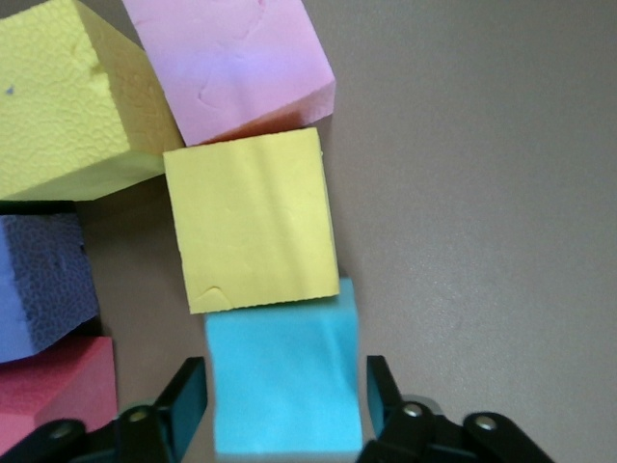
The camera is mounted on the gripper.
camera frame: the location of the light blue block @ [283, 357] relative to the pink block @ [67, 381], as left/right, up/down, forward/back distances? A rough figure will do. 10 centimetres right; 2 centimetres up; 2 centimetres back
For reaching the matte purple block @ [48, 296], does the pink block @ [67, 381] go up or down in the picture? Up
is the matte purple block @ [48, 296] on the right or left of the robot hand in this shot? Left
